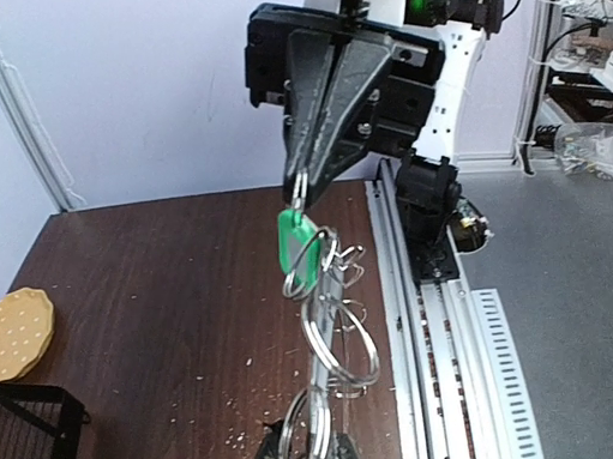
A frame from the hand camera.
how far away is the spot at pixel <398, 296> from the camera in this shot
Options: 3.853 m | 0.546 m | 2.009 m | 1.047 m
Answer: 0.546 m
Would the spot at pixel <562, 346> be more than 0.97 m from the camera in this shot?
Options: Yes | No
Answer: No
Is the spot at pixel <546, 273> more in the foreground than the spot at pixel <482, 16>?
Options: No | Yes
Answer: No
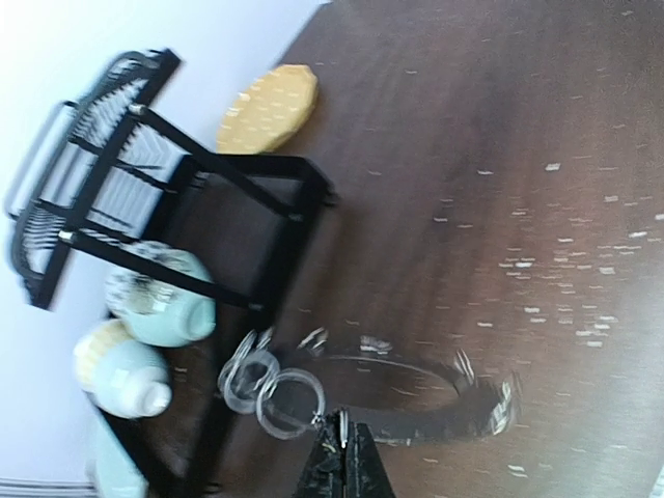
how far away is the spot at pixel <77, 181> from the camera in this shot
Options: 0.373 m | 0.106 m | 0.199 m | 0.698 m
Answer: 0.373 m
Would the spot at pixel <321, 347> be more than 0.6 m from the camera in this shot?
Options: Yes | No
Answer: No
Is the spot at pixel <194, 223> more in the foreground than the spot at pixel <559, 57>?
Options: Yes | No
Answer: No
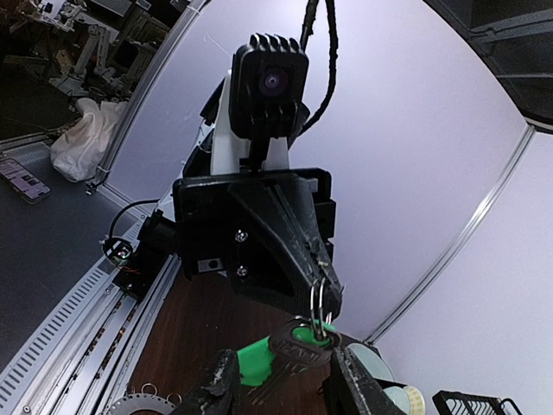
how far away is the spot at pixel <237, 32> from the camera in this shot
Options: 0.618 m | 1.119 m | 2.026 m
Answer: 0.618 m
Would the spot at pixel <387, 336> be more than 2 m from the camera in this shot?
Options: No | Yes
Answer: No
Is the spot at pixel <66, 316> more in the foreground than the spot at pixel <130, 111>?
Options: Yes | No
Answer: Yes
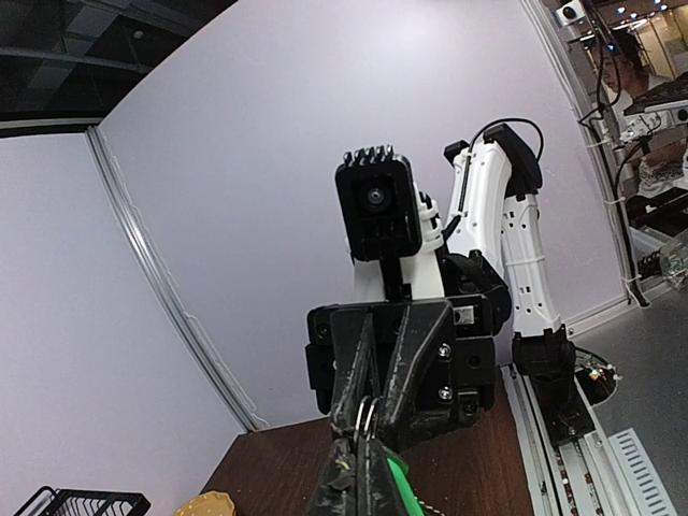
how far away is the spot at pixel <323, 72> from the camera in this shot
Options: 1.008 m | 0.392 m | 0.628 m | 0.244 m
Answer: 0.628 m
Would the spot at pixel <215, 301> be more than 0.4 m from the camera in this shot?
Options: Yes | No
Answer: Yes
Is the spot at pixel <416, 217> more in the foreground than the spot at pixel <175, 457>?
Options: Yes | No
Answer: Yes
